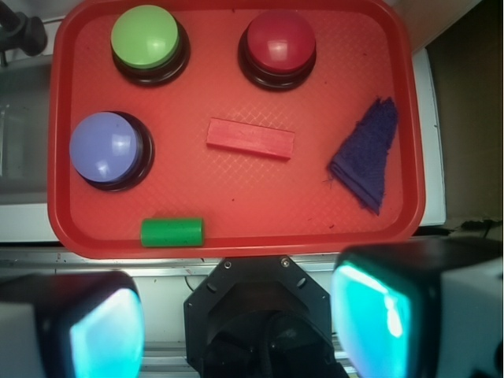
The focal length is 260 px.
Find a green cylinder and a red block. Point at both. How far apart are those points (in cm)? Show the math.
Green cylinder: pixel (171, 231), depth ≈ 25.6 cm
Red block: pixel (251, 138), depth ≈ 27.9 cm
Offset across the image ≈ 12.5 cm
Depth offset = 27.9 - 25.6 = 2.3 cm
Total distance = √(offset across the image² + depth offset²) = √(12.5² + 2.3²) = 12.7 cm
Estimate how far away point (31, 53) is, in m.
0.28
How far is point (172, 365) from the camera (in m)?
0.27
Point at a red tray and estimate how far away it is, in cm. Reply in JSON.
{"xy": [236, 197], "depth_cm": 28.4}
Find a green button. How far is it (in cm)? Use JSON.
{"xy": [144, 38], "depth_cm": 25.6}
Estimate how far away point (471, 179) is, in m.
0.27
